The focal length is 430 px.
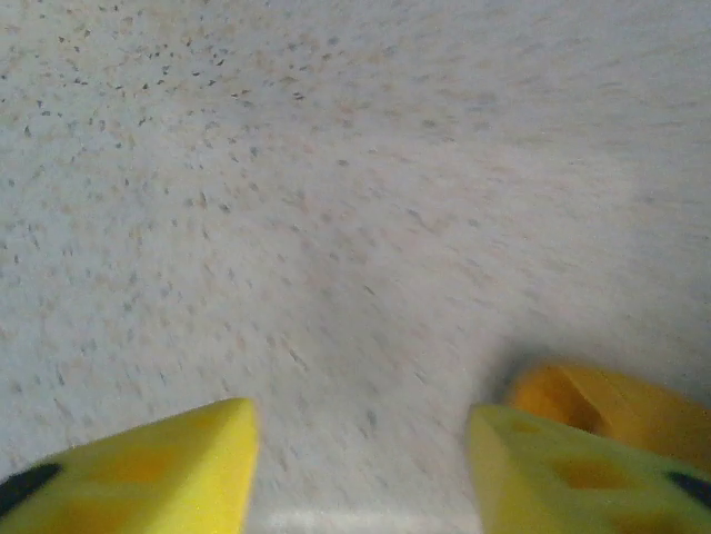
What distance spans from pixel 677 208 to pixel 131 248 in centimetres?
22.9

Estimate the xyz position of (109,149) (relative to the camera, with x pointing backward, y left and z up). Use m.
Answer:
(-0.172, 0.099, 0.047)

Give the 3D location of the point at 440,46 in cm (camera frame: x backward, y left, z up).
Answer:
(-17.7, -3.5, 9.1)

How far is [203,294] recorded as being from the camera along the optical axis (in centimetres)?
17.5

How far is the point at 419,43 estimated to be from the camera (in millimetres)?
177

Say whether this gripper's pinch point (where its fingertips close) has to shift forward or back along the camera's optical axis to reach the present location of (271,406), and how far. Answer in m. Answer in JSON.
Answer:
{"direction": "forward", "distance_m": 0.085}

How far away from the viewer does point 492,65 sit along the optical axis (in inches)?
7.01

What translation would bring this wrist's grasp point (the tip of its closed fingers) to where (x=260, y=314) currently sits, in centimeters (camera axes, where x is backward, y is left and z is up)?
(-8.4, 4.0, 1.5)

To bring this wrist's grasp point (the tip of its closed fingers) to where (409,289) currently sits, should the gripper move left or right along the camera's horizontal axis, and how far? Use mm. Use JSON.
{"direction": "right", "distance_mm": 21}

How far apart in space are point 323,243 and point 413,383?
0.069 m

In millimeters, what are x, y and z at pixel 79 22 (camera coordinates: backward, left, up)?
(-170, 110, 97)

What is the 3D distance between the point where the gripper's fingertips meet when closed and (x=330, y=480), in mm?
103

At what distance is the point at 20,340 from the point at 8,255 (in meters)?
0.035

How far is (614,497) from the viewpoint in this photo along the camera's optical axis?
57 mm

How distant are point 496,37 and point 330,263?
11.6 centimetres

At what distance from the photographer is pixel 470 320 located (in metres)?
0.181

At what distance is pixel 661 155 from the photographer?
183mm

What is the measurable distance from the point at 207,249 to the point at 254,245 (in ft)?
0.063

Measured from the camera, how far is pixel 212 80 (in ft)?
0.568

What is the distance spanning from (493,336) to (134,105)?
0.174 meters

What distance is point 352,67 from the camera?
0.576ft

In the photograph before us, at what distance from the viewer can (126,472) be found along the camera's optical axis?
0.231ft
